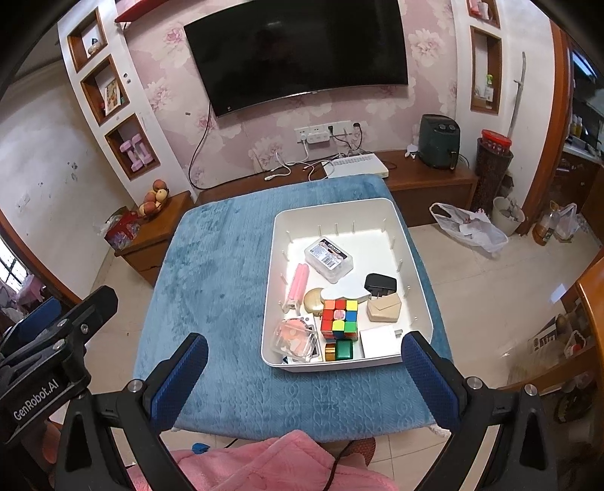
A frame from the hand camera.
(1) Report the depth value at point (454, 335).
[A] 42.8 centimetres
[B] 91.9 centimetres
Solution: [B]
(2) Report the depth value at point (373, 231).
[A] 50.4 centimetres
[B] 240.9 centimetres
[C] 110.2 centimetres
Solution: [A]
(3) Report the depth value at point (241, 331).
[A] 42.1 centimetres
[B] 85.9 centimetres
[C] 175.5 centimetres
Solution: [A]
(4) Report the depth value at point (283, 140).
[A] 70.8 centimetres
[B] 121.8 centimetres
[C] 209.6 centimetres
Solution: [B]
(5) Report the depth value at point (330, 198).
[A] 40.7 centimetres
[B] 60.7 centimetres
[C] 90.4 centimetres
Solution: [B]
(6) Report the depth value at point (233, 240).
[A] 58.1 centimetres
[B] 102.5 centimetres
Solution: [A]
